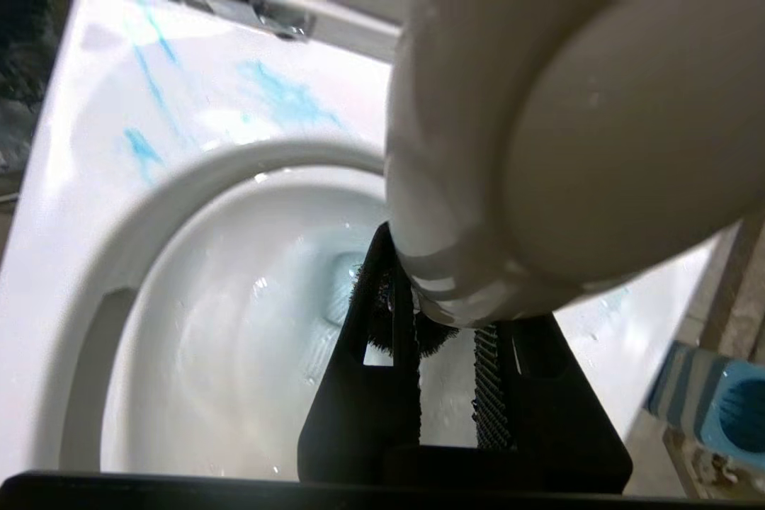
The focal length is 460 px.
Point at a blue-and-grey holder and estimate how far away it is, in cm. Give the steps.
Pixel: (742, 408)
Endpoints: (714, 451), (747, 362)
Size in the image = sqrt((747 - 714)^2 + (451 - 362)^2) = 95 px
Actual size: about 10.2 cm
Distance = focal length * actual size / size in the image = 460 * 10.2 / 95 = 49.4 cm
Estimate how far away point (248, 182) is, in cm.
30.1
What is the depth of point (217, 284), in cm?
36.9
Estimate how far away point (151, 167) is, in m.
0.260
